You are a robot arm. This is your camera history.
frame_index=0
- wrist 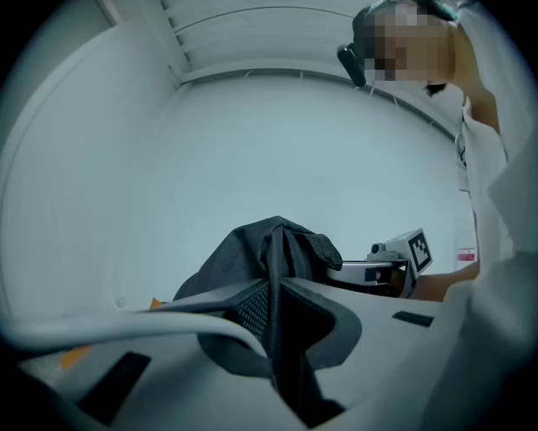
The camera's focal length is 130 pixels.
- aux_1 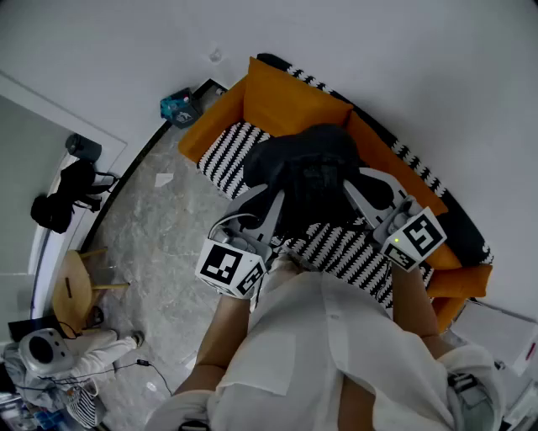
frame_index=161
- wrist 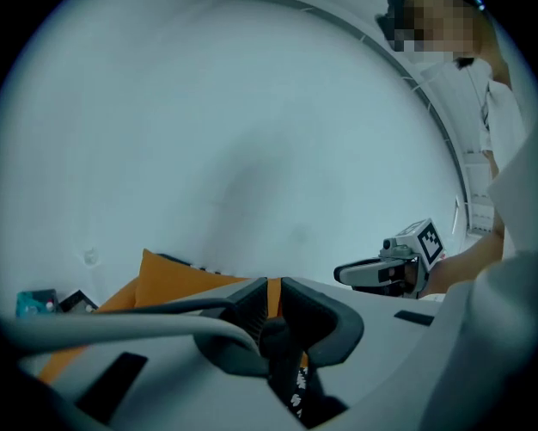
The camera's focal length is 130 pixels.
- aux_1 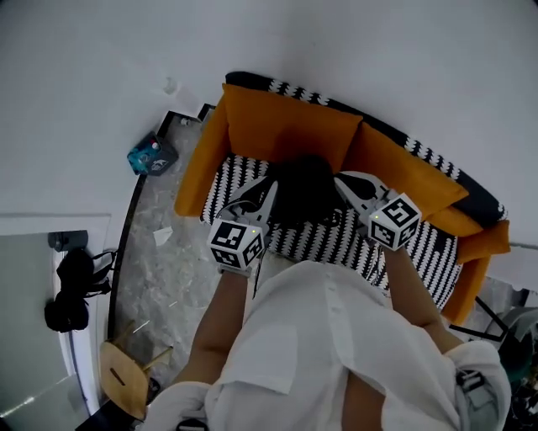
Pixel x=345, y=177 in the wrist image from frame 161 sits 57.5 cm from the camera.
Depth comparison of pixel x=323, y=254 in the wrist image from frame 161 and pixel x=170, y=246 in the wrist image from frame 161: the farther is pixel x=323, y=254 in the wrist image from frame 161.
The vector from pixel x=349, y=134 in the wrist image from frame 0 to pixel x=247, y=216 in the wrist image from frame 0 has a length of 96.6 cm.
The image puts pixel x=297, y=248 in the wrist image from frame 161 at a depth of 55.4 cm.
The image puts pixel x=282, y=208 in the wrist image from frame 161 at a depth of 52.8 cm.
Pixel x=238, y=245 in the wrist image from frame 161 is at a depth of 51.1 cm.
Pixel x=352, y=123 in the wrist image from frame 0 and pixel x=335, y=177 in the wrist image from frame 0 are 61.4 cm apart.
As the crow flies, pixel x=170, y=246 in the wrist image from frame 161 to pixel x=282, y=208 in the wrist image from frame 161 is 49.7 cm.
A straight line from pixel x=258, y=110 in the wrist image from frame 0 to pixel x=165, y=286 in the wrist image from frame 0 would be 140.4 cm long.
